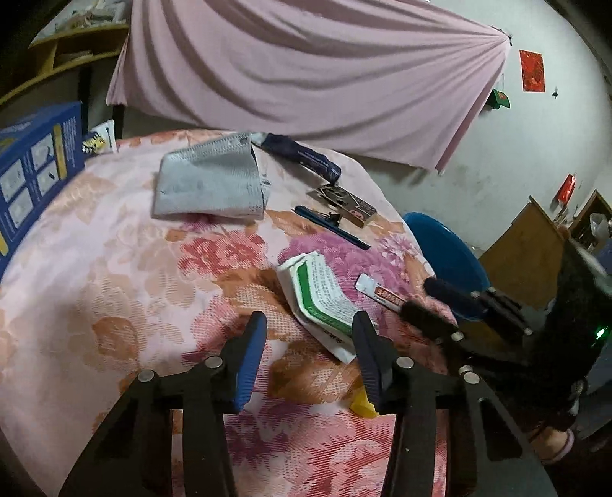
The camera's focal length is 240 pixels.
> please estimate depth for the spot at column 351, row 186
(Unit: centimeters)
31.4cm.
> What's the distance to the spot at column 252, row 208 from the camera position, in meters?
0.154m.
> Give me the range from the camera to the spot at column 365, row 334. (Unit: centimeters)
9.3cm.
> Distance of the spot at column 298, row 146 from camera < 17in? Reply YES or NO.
YES.
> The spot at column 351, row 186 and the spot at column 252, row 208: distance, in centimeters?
19.9cm.
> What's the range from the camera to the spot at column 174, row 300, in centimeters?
11.3cm.
